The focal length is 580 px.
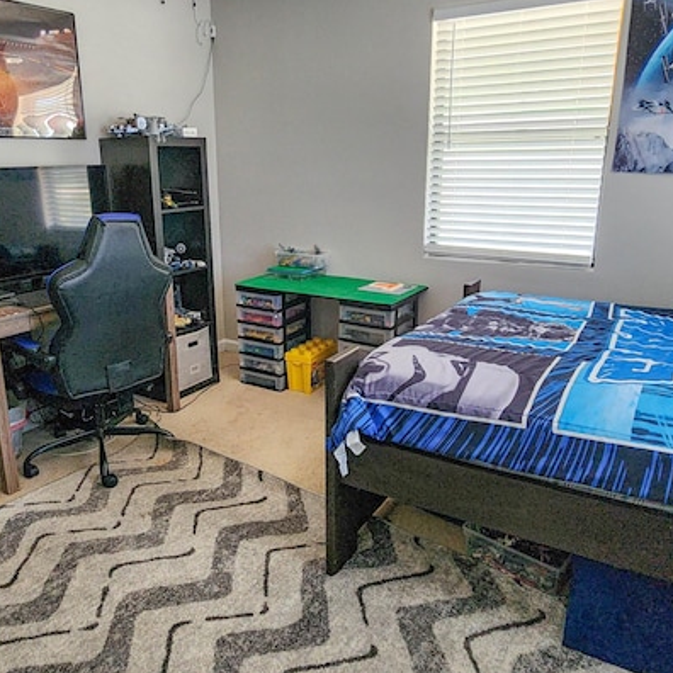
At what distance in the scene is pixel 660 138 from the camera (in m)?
2.67

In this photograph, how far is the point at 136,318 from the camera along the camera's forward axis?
2.39 m

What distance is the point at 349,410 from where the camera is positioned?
1774 mm

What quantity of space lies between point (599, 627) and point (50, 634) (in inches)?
62.1

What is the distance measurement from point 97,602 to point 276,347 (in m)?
1.90

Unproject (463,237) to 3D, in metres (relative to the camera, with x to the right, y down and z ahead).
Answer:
(0.70, -0.56, 3.28)

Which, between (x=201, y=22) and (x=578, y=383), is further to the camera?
(x=201, y=22)

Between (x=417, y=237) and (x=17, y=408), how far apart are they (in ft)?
7.48

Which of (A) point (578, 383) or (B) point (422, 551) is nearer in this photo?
(A) point (578, 383)

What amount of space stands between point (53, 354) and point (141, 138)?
4.32ft

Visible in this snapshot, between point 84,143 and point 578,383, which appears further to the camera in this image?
point 84,143

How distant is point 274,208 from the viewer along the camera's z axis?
3.79 m

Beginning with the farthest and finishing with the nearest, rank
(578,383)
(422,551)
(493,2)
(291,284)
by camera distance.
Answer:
(291,284) → (493,2) → (422,551) → (578,383)

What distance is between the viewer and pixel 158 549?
2080 mm

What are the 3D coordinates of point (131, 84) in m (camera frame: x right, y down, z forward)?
(-1.19, -1.46, 3.24)

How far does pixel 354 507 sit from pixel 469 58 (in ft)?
7.76

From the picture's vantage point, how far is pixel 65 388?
7.52 feet

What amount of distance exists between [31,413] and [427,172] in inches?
99.1

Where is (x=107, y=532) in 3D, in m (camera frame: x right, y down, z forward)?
(-0.88, 0.75, 2.17)

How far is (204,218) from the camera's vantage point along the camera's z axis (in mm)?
3359

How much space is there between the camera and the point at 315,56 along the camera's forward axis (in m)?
3.40

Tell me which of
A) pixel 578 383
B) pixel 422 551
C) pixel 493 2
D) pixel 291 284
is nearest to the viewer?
pixel 578 383

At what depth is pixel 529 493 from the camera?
5.17 feet
